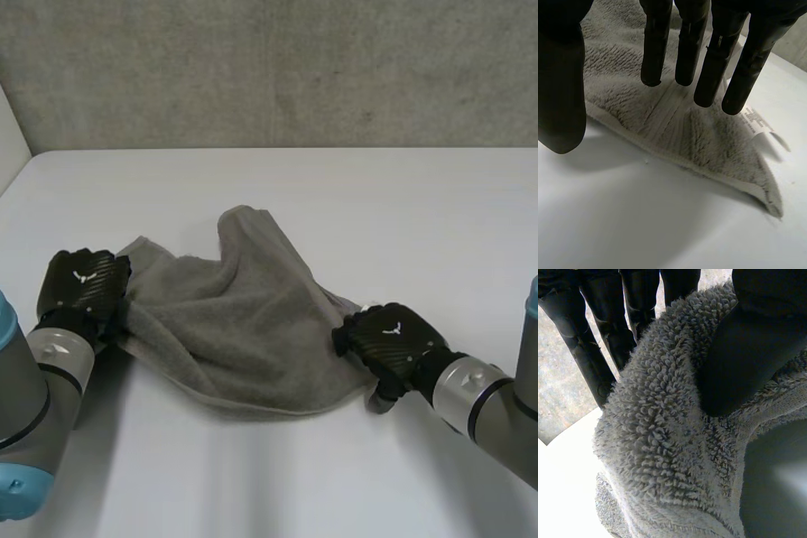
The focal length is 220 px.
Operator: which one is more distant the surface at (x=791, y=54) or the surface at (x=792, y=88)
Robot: the surface at (x=791, y=54)
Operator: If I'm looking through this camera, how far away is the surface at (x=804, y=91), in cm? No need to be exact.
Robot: 51 cm
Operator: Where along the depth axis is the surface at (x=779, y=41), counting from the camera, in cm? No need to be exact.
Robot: 64 cm
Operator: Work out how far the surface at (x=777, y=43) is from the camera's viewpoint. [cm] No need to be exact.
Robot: 64 cm
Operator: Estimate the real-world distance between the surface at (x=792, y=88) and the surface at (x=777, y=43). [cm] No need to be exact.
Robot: 21 cm
